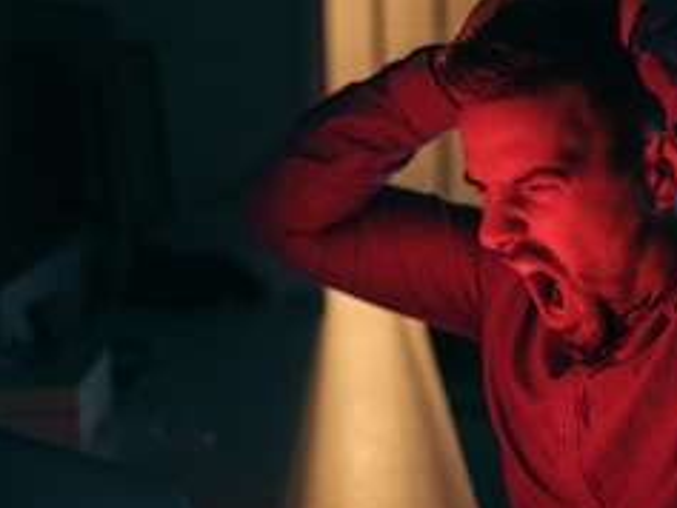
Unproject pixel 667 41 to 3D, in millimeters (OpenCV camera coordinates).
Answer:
(313, -203, 1371)

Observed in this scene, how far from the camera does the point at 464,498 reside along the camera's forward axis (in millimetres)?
1793

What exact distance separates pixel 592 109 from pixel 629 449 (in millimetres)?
348

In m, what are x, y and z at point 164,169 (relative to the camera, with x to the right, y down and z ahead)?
(-0.37, -0.18, 3.16)

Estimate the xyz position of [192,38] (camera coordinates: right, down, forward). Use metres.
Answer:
(-0.37, -0.55, 3.77)

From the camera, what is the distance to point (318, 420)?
2261 mm

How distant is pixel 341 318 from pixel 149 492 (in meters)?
2.27

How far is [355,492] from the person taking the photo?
185cm

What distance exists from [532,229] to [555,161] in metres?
0.08

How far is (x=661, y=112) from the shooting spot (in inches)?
58.9

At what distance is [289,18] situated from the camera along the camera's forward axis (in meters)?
3.72

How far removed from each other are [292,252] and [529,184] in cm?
49

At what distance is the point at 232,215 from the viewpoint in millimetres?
3574

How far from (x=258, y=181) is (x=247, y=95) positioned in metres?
1.94

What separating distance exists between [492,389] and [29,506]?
65 cm

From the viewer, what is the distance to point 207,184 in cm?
379

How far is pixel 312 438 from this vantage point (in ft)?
7.05

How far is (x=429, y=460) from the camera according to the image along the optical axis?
1994 millimetres
